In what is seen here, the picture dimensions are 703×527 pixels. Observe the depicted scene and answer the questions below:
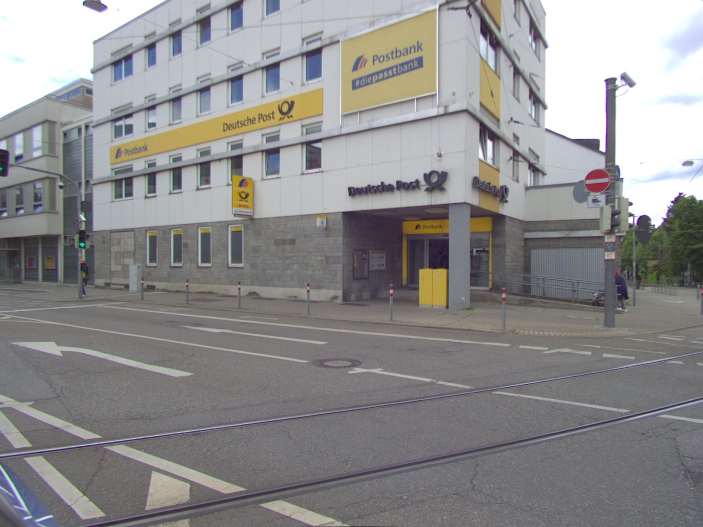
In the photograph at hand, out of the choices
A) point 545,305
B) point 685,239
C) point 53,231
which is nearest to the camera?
point 545,305

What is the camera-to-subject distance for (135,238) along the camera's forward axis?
25.0 m

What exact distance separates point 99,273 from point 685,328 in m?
29.1

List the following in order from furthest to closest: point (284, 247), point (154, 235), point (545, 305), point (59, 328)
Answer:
point (154, 235), point (284, 247), point (545, 305), point (59, 328)

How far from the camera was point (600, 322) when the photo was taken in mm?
11533

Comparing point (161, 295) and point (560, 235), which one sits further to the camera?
point (161, 295)

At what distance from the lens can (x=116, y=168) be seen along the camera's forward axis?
26196 mm

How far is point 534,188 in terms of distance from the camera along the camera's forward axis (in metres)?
20.3

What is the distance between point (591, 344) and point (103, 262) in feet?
89.9

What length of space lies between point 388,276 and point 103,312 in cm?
1116

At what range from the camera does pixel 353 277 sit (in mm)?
17317

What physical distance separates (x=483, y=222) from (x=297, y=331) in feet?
36.7

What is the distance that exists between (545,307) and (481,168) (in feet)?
17.1

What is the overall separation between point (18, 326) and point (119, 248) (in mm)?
16245

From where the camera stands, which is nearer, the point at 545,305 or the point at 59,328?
the point at 59,328

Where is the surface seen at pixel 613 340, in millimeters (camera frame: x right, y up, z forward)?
(5288, -1508, 8806)

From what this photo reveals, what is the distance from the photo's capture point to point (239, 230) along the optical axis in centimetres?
2018

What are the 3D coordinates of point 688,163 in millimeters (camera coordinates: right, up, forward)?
(20652, 5974, 26623)

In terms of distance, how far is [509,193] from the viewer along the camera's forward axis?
18032 mm

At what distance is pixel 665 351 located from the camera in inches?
303

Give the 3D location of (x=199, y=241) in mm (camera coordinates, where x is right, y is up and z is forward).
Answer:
(-7532, 1067, 21819)

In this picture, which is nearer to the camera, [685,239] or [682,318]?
[682,318]

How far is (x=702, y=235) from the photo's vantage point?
72745 mm
